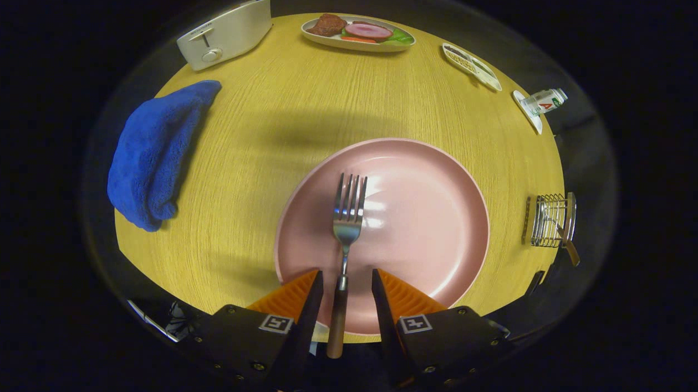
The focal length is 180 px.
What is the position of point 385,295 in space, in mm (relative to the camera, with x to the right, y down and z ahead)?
(23, 74, 100)

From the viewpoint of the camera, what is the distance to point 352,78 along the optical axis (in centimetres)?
19.0

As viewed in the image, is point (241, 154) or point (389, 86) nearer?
point (241, 154)

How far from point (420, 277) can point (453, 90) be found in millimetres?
321

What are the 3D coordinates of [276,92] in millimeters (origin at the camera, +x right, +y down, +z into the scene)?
(-88, -147, 175)

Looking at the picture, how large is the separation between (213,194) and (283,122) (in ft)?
0.378

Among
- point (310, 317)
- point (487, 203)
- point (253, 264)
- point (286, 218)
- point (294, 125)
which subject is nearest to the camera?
point (310, 317)

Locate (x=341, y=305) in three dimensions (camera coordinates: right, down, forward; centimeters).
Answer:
(-0.7, 10.2, 12.2)

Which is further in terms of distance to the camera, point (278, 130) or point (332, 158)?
point (278, 130)

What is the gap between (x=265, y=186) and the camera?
0.534ft

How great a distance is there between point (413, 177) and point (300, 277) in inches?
5.72

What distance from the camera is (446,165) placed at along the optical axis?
16.1cm

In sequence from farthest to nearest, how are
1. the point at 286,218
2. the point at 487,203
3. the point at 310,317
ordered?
the point at 487,203, the point at 286,218, the point at 310,317

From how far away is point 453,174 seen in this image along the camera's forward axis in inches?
6.41

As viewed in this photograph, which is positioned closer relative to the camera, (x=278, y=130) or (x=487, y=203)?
(x=278, y=130)

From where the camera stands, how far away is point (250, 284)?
0.482 ft

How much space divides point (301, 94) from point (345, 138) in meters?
0.087

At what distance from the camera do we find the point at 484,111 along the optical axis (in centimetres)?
22.0

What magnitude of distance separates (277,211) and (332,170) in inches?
2.68

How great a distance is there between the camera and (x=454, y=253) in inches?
6.66

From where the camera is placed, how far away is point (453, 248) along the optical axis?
0.170m

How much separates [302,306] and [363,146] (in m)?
0.140

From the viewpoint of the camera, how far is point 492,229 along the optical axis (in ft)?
0.630
